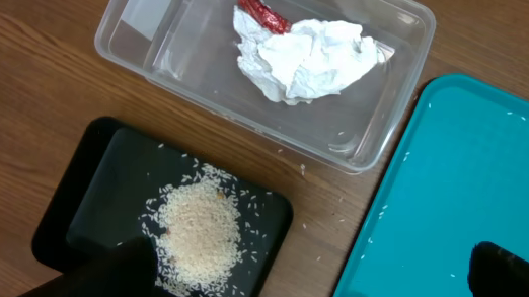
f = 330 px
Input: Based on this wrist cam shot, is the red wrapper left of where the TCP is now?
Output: yep
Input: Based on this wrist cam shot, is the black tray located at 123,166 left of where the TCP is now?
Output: yep
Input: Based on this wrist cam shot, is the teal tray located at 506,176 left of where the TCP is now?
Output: nope
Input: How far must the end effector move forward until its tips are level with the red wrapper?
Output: 13.5 inches
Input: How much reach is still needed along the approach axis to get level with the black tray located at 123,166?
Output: 11.5 inches
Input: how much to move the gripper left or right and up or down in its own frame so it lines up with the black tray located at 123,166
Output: 9.7 inches left / 5.8 inches down
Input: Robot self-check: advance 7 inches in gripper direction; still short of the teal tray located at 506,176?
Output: yep
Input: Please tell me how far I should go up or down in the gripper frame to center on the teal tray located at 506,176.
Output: 6.2 inches down
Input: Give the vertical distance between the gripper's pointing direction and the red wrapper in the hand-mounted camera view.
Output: 1.1 inches up
